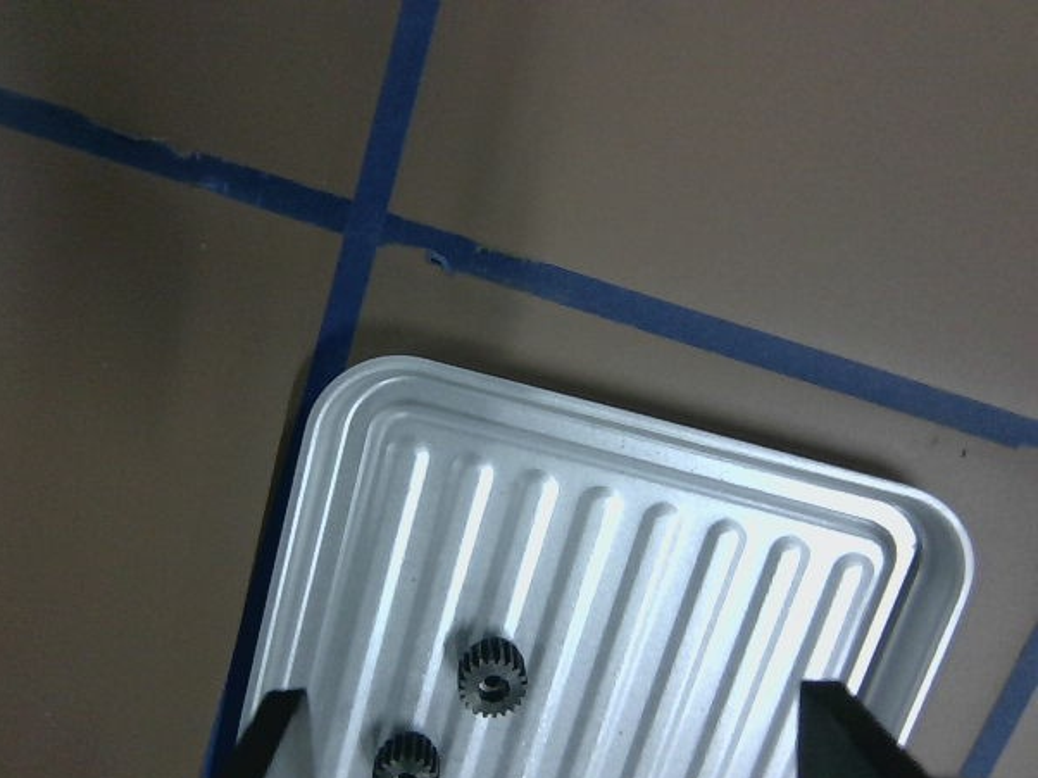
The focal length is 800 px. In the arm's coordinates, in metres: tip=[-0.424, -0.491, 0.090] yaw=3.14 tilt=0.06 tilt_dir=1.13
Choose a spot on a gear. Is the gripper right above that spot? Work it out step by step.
Gear: pixel (492, 665)
Where the gripper would land: (535, 554)
Offset right in the image ≈ -0.014 m
Offset up in the image ≈ -0.032 m
Image right, in the arm's axes = (cos(yaw), sin(yaw)) = (cos(3.14), sin(3.14)) = (-1.000, 0.002)
Image up, in the arm's axes = (-sin(yaw), cos(yaw)) = (-0.002, -1.000)
Move = offset right · image right + offset up · image up = -0.014 · (-1.000, 0.002) + (-0.032) · (-0.002, -1.000) = (0.014, 0.032) m
Goal = tip + move = (-0.424, -0.491) + (0.014, 0.032) = (-0.410, -0.459) m
Length of the move = √(0.014² + 0.032²) = 0.035 m
Lined up (within 0.02 m)? 0.035 ≥ 0.02, so no
